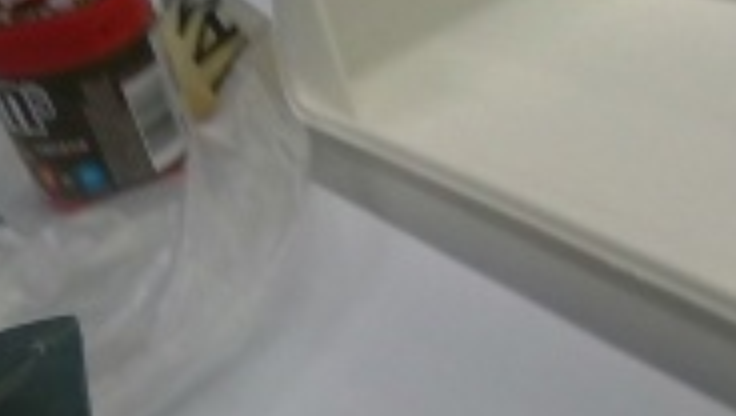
From the camera, how far is the point at x=498, y=378?
Options: 138 mm | 380 mm | 229 mm | 83 mm
229 mm
From the camera, how far is the point at x=154, y=358?
Options: 520 mm | 799 mm | 220 mm | 338 mm
220 mm
From the camera, how far is the point at x=618, y=358?
Options: 227 mm | 327 mm | 471 mm
227 mm
